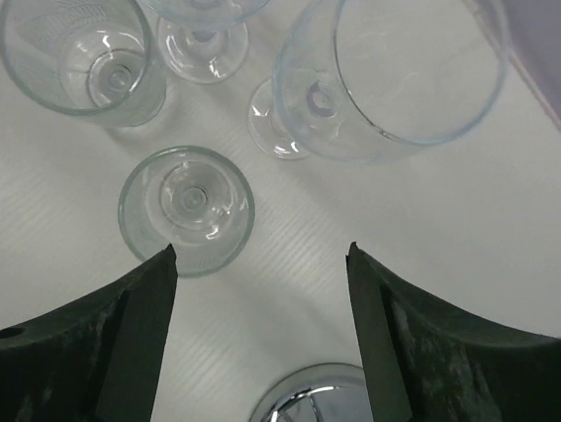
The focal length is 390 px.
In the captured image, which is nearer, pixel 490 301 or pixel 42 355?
pixel 42 355

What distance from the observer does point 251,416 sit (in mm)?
336

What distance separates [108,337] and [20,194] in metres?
0.249

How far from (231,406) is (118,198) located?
0.648ft

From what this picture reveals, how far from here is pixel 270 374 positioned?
0.335 m

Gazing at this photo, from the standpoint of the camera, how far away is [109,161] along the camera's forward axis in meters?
0.289

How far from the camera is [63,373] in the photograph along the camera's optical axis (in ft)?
0.229

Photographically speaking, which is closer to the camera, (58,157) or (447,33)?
(58,157)

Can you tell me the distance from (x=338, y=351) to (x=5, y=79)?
0.337 metres

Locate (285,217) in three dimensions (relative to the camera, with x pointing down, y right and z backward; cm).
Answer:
(0.5, 0.4, -32.1)

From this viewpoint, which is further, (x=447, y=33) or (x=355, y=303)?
(x=447, y=33)

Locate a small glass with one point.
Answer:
(188, 209)

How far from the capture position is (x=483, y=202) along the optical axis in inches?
13.99

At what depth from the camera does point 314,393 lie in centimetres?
33.1

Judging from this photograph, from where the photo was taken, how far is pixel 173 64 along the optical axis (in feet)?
0.949

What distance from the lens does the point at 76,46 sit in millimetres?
226

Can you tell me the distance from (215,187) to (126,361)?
0.711ft

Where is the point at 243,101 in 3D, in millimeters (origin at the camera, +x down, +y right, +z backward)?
(-86, -29, -303)
